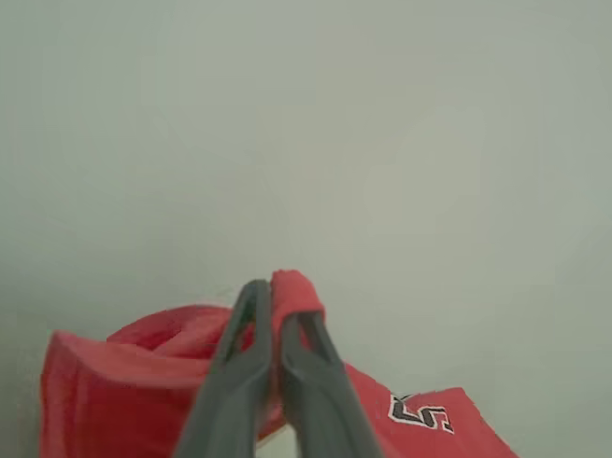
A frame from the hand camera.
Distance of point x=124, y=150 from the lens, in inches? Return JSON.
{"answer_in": 13.8}

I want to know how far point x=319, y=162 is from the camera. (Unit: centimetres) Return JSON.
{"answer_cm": 40.4}

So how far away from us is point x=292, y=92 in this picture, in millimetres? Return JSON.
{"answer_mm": 373}

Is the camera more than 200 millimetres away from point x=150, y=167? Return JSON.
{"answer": true}

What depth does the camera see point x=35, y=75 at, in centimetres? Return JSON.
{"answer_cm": 30.6}

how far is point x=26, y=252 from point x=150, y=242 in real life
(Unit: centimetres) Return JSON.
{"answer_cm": 10.4}

